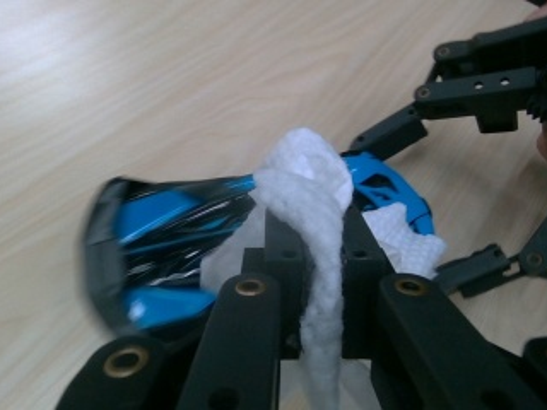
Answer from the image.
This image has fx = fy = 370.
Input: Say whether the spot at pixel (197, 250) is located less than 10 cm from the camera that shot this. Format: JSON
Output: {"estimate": false}
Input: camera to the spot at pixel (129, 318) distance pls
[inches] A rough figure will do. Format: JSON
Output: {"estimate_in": 5}
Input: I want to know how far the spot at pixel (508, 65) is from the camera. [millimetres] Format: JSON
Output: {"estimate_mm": 168}
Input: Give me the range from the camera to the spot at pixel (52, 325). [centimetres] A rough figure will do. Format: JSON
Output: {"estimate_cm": 15}
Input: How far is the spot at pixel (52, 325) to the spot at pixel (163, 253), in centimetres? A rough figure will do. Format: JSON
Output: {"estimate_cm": 6}
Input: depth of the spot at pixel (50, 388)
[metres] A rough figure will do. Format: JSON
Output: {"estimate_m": 0.14}
